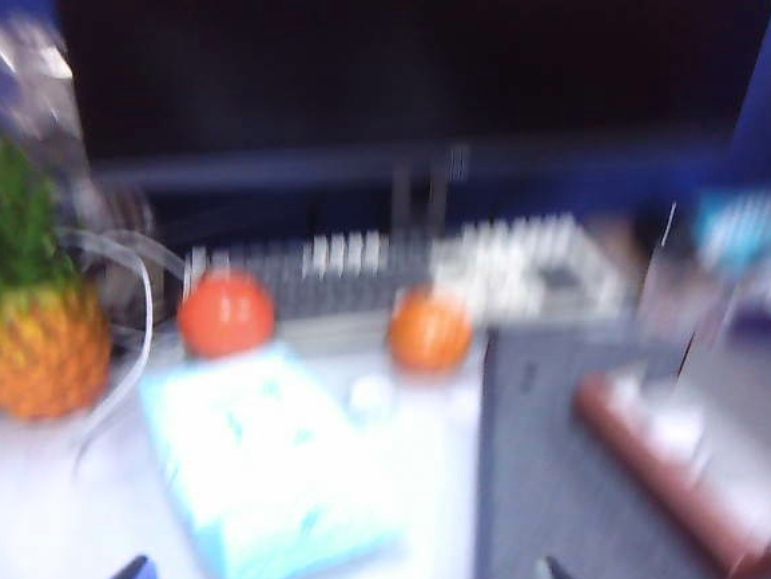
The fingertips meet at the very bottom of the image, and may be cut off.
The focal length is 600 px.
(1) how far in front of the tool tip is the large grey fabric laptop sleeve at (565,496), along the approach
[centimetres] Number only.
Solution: 23.2
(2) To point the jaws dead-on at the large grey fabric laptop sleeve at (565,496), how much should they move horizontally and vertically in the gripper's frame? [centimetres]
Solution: right 11.5 / down 21.6
